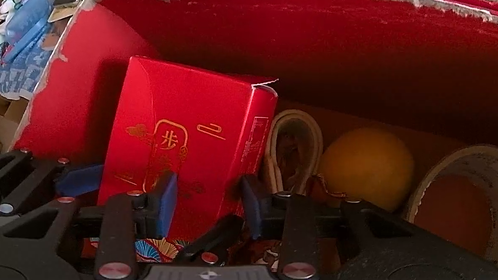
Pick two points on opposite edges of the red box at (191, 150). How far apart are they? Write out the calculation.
Real span ≈ 7.7 cm
Endpoints: (112, 131), (257, 167)
Span in the image = sqrt((257 - 112)^2 + (167 - 131)^2) = 149 px
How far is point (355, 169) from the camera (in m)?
0.147
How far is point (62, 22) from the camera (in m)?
0.463
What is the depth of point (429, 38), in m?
0.094
